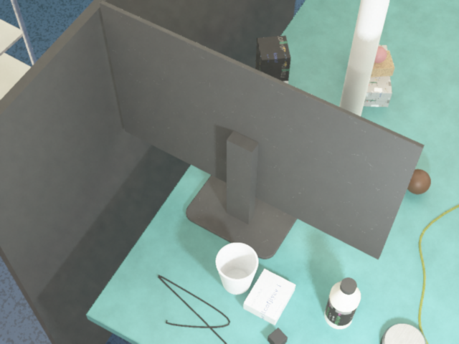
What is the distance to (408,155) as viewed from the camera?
1114 millimetres

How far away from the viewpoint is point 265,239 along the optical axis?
1507mm

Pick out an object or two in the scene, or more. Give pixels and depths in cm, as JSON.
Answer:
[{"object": "block", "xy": [277, 337], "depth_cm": 136.9}, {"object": "ball", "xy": [419, 182], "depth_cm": 154.0}]

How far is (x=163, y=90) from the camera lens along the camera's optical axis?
4.460 ft

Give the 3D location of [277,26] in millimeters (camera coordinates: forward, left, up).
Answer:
(2333, -160, 479)

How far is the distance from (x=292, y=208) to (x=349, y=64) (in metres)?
0.329

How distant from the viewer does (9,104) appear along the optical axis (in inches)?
45.65

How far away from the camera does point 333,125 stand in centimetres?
115.9

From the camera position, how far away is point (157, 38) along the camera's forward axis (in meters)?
1.242

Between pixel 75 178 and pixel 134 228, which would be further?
pixel 134 228

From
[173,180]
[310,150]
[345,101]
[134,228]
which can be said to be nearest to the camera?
[310,150]

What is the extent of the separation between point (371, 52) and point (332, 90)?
0.539m

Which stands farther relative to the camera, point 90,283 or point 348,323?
point 90,283

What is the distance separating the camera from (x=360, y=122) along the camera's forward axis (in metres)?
1.115

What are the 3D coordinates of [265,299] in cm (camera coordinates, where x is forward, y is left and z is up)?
(141.1, -7.1, -25.4)

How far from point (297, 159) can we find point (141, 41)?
1.159 ft

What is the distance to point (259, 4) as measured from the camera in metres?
2.073

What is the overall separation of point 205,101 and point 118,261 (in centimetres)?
74.6
